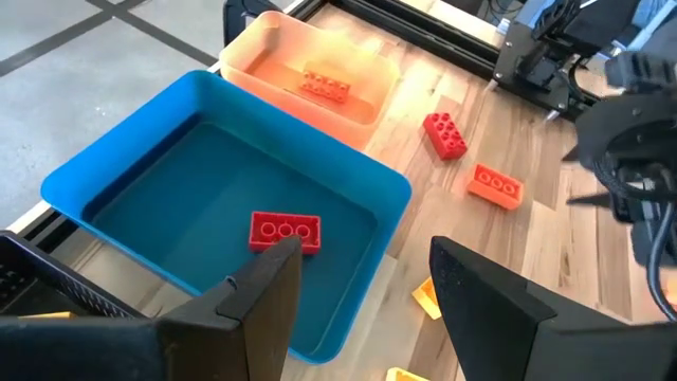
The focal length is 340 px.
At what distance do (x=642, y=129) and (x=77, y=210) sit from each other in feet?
1.455

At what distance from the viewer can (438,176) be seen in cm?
43.6

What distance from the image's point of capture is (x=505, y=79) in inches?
21.61

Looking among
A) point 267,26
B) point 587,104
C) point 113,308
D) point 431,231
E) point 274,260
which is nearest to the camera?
point 274,260

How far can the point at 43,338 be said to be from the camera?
3.5 cm

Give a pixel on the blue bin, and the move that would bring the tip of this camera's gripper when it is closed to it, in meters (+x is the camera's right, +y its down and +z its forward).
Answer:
(128, 159), offset (-0.211, -0.052, 0.212)

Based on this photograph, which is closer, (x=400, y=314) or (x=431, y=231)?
(x=400, y=314)

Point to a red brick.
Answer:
(282, 230)

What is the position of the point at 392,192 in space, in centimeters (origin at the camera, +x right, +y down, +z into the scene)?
(5.3, -0.2, 34.8)

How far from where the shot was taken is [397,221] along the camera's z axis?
0.314 meters

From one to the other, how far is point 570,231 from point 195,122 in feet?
1.568

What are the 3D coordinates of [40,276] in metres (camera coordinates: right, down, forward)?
(-0.239, 0.066, 0.270)

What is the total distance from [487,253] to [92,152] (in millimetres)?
400

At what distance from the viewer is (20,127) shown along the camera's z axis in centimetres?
135.7

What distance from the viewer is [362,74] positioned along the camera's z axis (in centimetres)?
46.2

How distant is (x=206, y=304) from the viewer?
6.4 centimetres

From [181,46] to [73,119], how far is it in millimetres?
671

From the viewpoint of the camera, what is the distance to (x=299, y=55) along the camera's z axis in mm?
472

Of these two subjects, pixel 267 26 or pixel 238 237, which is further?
pixel 267 26
